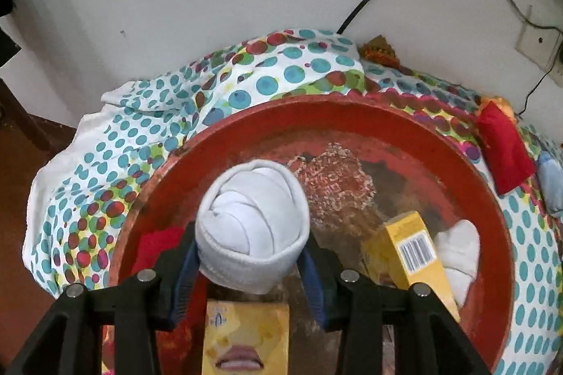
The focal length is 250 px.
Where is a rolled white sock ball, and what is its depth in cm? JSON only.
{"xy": [251, 221], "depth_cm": 9.0}
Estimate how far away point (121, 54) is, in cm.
51.7
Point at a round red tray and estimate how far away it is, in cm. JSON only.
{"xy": [337, 107], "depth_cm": 21.9}
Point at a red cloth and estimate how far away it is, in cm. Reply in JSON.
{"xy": [154, 244], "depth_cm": 14.5}
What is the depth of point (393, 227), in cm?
13.2
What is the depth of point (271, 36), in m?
0.309
